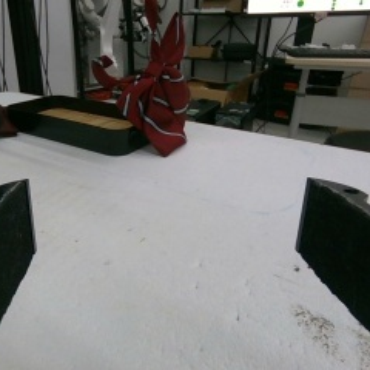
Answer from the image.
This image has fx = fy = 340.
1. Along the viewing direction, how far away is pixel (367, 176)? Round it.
35 centimeters
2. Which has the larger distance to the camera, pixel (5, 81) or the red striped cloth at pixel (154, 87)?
pixel (5, 81)
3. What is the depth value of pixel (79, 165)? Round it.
33 centimeters
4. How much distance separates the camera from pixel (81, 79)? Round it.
260 centimeters
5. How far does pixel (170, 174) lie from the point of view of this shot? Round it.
32 centimeters
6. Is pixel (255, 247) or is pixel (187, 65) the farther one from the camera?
pixel (187, 65)
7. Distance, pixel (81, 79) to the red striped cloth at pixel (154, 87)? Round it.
250 centimeters
